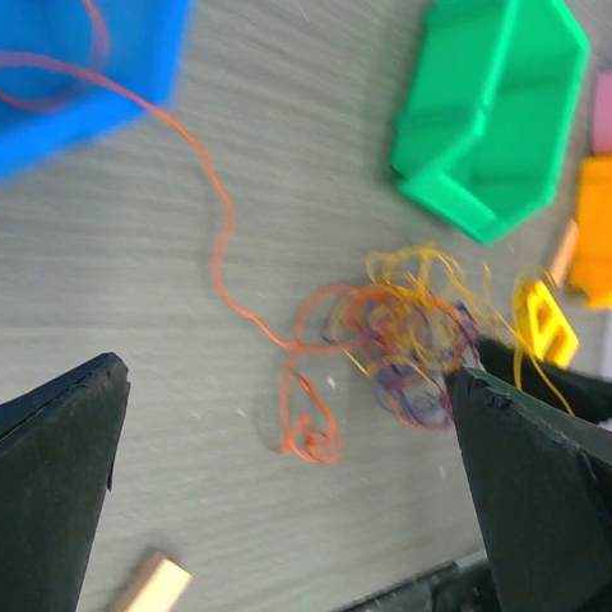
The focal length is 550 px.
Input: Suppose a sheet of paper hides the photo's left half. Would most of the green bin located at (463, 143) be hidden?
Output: no
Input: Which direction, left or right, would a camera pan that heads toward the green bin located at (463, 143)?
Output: right
